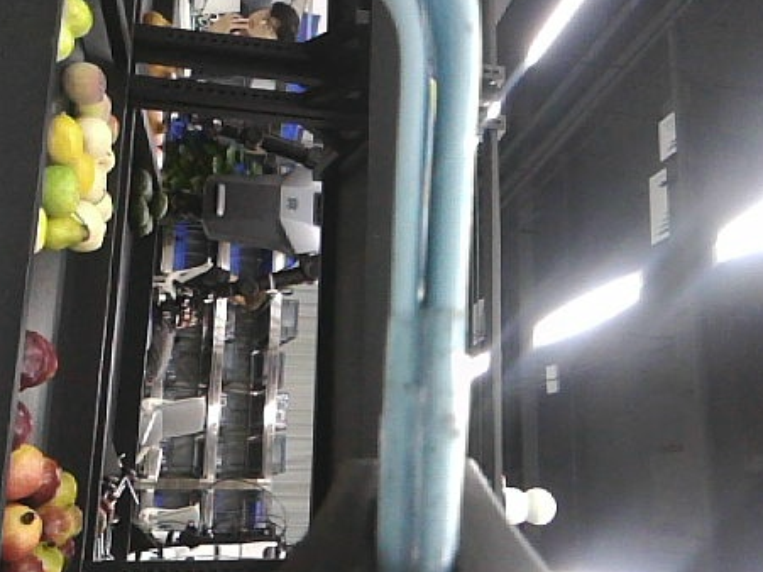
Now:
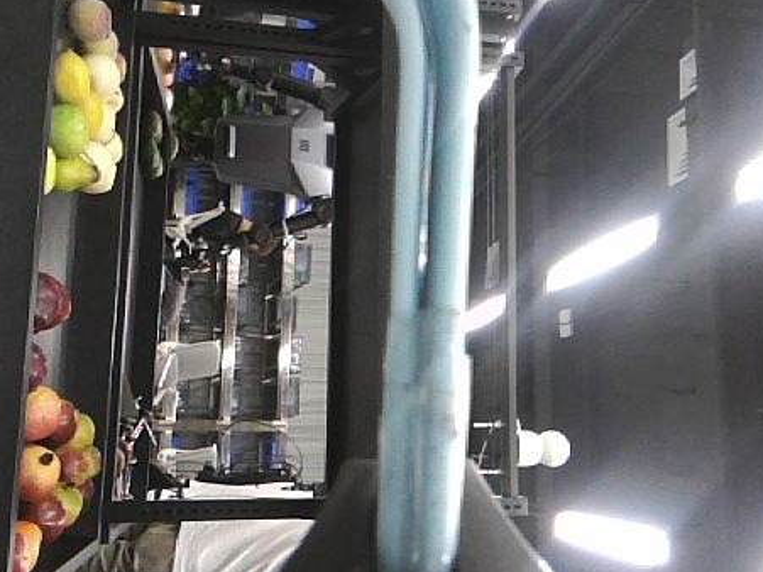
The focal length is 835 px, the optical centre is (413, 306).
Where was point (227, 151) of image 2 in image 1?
[216, 208]
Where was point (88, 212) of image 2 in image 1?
[77, 271]
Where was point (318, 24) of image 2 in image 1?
[307, 88]
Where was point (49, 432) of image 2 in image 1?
[32, 491]
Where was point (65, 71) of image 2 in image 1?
[58, 133]
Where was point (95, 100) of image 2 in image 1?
[87, 161]
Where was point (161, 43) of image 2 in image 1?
[153, 105]
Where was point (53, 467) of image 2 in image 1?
[34, 527]
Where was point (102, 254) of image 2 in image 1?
[89, 312]
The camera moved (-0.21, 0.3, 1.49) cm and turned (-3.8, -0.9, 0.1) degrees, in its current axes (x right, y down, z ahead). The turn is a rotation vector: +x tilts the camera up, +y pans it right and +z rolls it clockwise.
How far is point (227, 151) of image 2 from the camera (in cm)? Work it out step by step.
Same point in image 1: (216, 208)
Lens distortion: small
Without the rotation = (216, 208) rotated by (3.8, 0.9, -0.1) degrees = (228, 152)
Disparity in x = 228 − 227 = 1 px, too small to triangulate
Depth ≈ 285.6 cm
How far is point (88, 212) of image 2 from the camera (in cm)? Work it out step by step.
Same point in image 1: (77, 271)
Lens distortion: small
Without the rotation = (77, 271) rotated by (3.8, 0.9, -0.1) degrees = (90, 216)
Disparity in y = 216 − 212 = 4 px, too small to triangulate
Depth ≈ 154.3 cm
